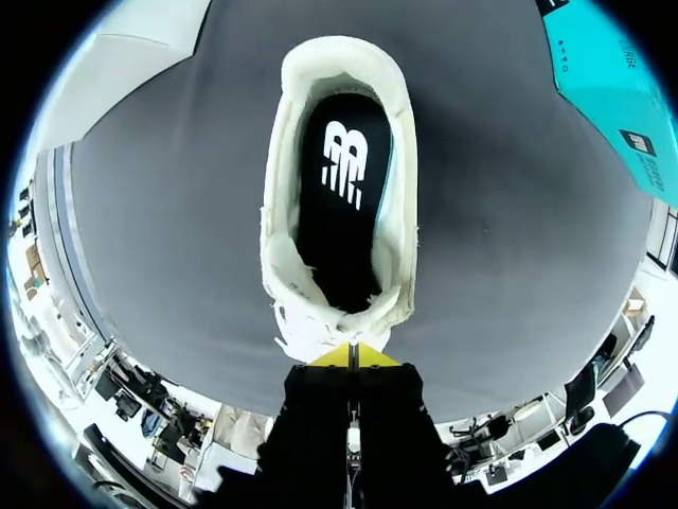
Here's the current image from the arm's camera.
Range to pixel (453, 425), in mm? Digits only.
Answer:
2235
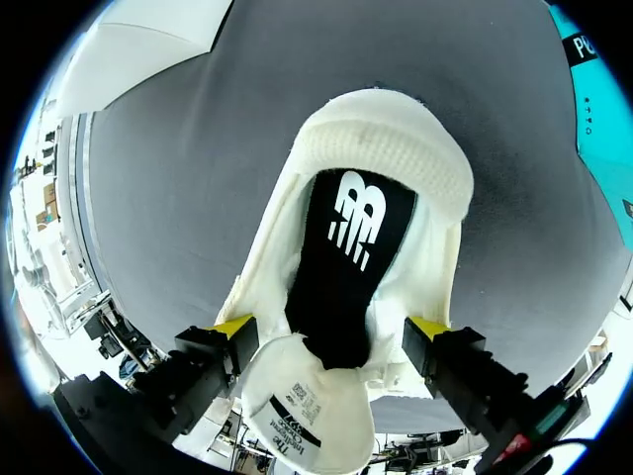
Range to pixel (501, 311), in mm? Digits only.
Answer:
167
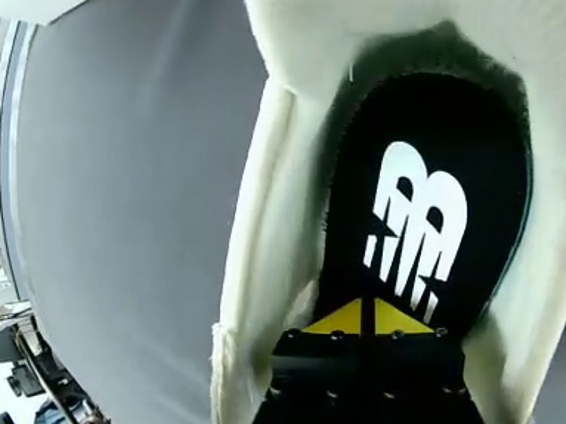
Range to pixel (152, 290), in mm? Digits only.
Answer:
226
